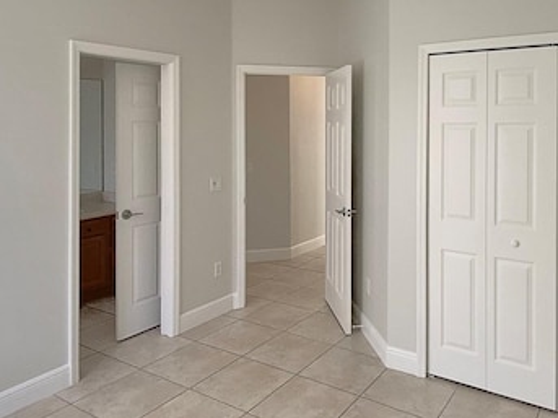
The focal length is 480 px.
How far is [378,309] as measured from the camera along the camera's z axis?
344 cm

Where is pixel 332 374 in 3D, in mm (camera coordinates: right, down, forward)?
(369, 1099, 3131)

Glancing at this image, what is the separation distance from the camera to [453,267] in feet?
9.40

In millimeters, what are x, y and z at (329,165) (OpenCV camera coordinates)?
(463, -383, 4201)

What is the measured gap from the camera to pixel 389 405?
2.71 m

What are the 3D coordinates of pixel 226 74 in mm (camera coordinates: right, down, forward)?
(-412, -1139, 4185)

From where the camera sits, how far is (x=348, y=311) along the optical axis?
12.3ft

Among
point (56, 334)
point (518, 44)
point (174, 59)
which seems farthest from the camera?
point (174, 59)

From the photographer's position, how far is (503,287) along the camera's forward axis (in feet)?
8.73

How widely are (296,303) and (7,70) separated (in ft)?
9.62

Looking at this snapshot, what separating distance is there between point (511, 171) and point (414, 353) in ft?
4.37

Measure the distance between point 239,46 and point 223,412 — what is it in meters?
2.92

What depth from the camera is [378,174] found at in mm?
3338

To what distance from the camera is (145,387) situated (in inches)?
122

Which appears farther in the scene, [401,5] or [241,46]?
[241,46]

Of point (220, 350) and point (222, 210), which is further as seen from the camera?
point (222, 210)

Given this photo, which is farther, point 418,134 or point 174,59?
point 174,59

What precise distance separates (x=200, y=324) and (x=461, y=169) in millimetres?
2485

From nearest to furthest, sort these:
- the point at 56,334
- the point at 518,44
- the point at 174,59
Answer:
the point at 518,44 < the point at 56,334 < the point at 174,59

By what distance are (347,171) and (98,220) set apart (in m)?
2.37

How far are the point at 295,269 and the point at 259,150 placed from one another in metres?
1.58

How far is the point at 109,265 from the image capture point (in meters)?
4.86

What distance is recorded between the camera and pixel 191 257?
4.03 meters
